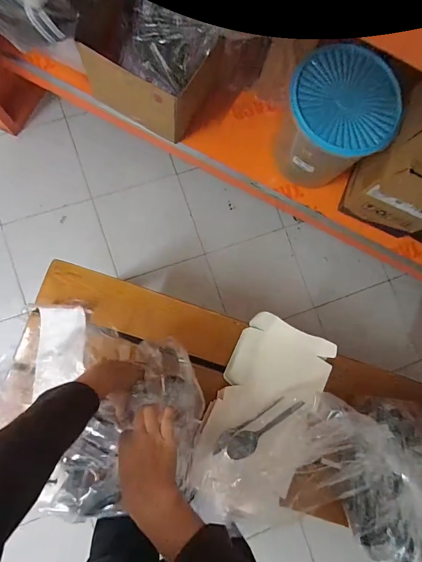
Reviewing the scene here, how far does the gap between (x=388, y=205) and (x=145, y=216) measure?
0.765 m

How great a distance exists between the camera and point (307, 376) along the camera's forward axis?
601 millimetres

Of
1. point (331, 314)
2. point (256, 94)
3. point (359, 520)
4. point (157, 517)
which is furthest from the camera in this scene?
point (331, 314)

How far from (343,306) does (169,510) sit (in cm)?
102.0

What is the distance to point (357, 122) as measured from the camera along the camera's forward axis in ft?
2.377

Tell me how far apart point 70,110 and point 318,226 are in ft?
3.193

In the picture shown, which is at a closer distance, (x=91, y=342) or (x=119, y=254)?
(x=91, y=342)

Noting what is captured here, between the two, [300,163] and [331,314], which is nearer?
[300,163]

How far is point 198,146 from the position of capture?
1.044 m

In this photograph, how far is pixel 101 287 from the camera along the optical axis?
58.7cm

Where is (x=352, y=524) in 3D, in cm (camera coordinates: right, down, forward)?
(23.9, 41.2, 52.9)

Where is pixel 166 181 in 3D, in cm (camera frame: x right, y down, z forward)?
(-15.7, -35.1, 110.9)

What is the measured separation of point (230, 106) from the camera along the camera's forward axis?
949mm

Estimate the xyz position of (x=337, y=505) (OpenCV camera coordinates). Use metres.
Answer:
(0.226, 0.403, 0.561)

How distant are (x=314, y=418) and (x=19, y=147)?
122.0cm

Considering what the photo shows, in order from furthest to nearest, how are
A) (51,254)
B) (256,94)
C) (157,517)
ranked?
(51,254), (256,94), (157,517)

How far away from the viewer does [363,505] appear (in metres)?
0.517

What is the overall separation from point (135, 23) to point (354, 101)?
1.832 ft

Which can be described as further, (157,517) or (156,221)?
(156,221)

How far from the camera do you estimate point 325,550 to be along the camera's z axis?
1073 millimetres

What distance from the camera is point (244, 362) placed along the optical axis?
601 mm

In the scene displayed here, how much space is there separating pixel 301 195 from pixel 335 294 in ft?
1.296

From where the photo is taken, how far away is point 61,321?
0.500m
